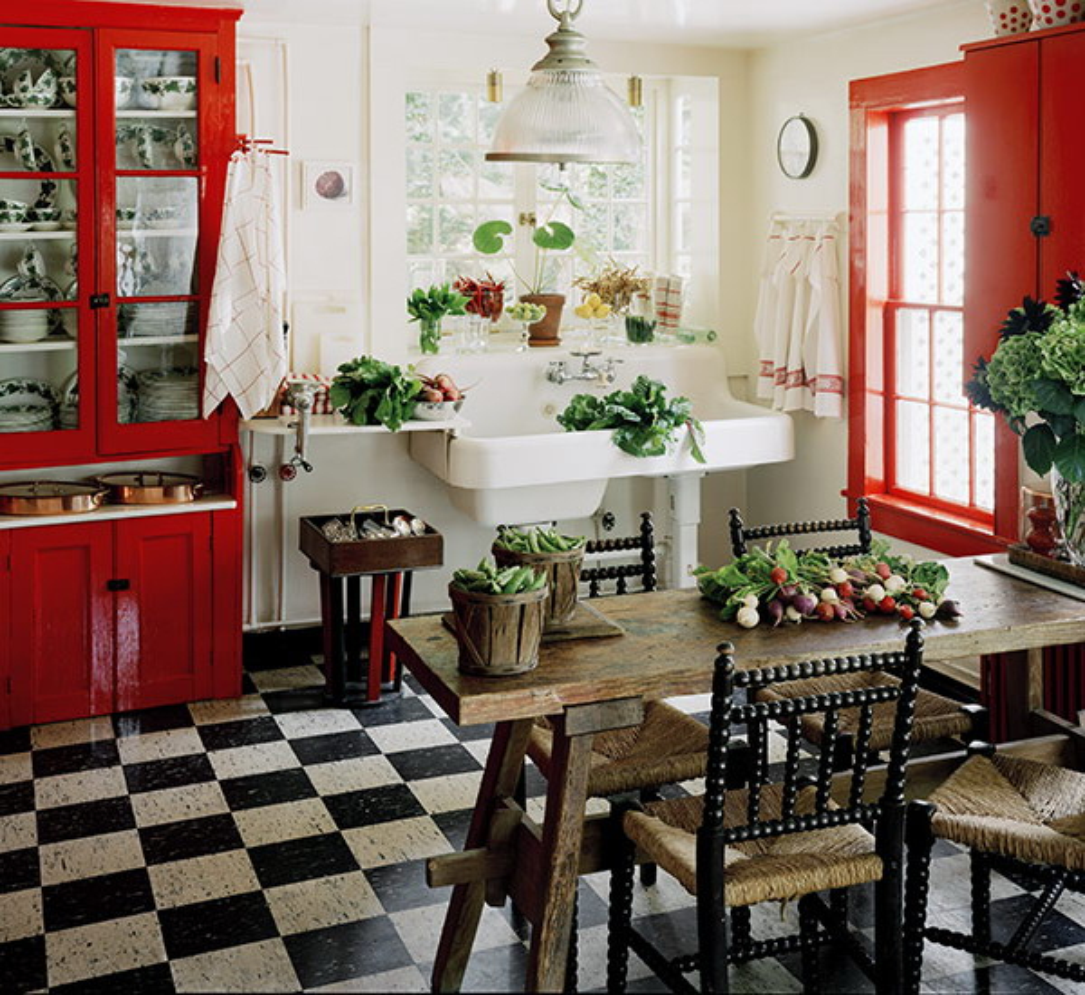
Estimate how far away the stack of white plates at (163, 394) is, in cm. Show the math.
Edge pixels: (135, 394), (200, 394)
Actual span ~ 24.4 cm
Span in pixels = 200 - 135 = 65 px
Focal length ~ 1460 px
Depth = focal length * actual span / span in pixels = 1460 * 24.4 / 65 = 548.1 cm
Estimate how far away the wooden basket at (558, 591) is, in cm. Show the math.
Edge pixels: (491, 553), (584, 553)
Actual span ~ 22.3 cm
Span in pixels = 584 - 491 = 93 px
Depth = focal length * actual span / span in pixels = 1460 * 22.3 / 93 = 350.1 cm
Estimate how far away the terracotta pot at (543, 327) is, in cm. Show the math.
Edge pixels: (543, 293), (543, 347)
Actual span ~ 25.5 cm
Span in pixels = 347 - 293 = 54 px
Depth = focal length * actual span / span in pixels = 1460 * 25.5 / 54 = 689.4 cm
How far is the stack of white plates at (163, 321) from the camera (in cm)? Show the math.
Edge pixels: (120, 321), (196, 318)
Actual span ~ 28.6 cm
Span in pixels = sqrt((196 - 120)**2 + (321 - 318)**2) = 76 px
Depth = focal length * actual span / span in pixels = 1460 * 28.6 / 76 = 549.4 cm
